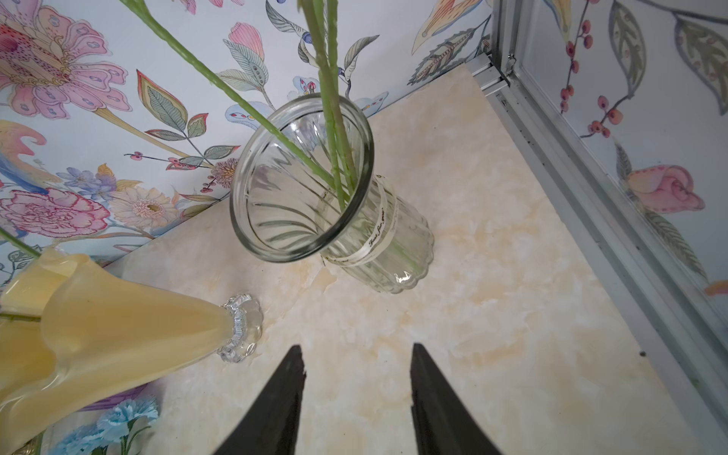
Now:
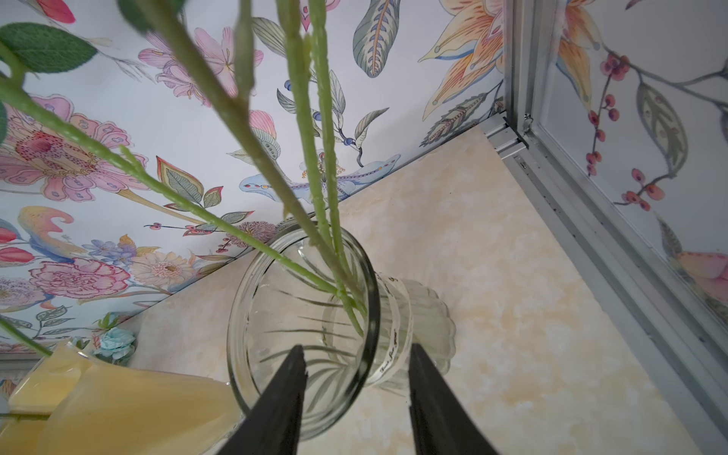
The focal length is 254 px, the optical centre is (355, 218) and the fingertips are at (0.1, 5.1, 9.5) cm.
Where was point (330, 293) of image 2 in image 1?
[324, 182]
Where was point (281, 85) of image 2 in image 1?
out of view
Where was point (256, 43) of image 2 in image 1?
out of view
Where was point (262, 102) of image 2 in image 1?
[249, 14]
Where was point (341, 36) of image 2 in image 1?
out of view
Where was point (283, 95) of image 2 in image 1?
[273, 8]
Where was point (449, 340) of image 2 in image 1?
[427, 249]
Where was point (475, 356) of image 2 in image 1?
[450, 267]
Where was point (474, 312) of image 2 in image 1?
[451, 231]
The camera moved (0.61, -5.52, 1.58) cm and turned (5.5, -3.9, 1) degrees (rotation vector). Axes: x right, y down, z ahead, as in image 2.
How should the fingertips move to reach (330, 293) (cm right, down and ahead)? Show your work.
In image 1: (324, 182)
Lens distortion: small, but non-square pixels can throw off triangulation
Depth ≈ 16.7 cm
Right of the camera ≈ -1.7 cm
Down from the camera ≈ 4.6 cm
From the fingertips = (right, down, depth) − fingertips = (-1.7, 4.6, 16.7) − (0.1, 5.1, 9.5) = (-1.8, -0.5, 7.2) cm
Is that point where the fingertips would close? no
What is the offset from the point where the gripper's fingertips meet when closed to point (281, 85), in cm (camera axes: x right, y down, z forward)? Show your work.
In image 1: out of view, so can't triangulate
Depth ≈ 27.1 cm
Right of the camera ≈ -7.9 cm
Down from the camera ≈ -13.1 cm
From the fingertips = (right, down, depth) − fingertips = (-7.9, -13.1, 27.1) − (0.1, 5.1, 9.5) = (-8.0, -18.2, 17.6) cm
Is that point where the fingertips would close? no
